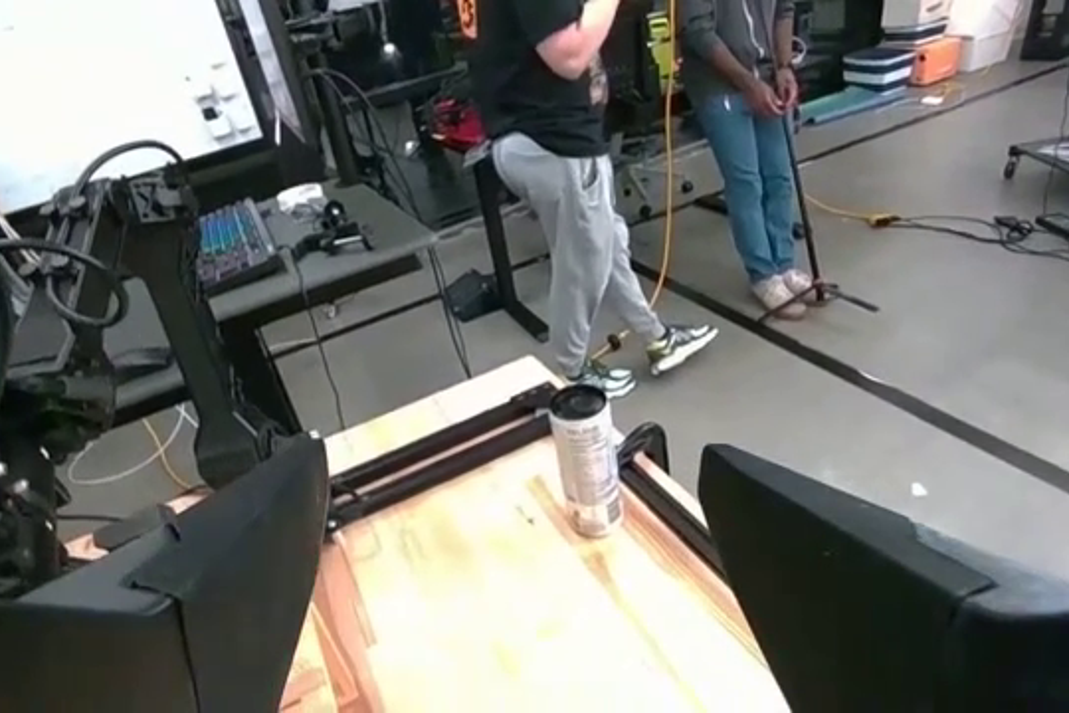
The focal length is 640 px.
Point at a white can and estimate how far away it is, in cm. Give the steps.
Pixel: (583, 428)
Edge pixels: (559, 466), (616, 456)
Span in the image = sqrt((616 - 559)^2 + (466 - 456)^2) = 58 px
Actual span ≈ 5.4 cm
Distance = focal length * actual span / span in the image = 640 * 5.4 / 58 = 59.6 cm
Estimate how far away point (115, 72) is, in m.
2.694
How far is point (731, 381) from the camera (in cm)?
216.9
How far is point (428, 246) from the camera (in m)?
1.098
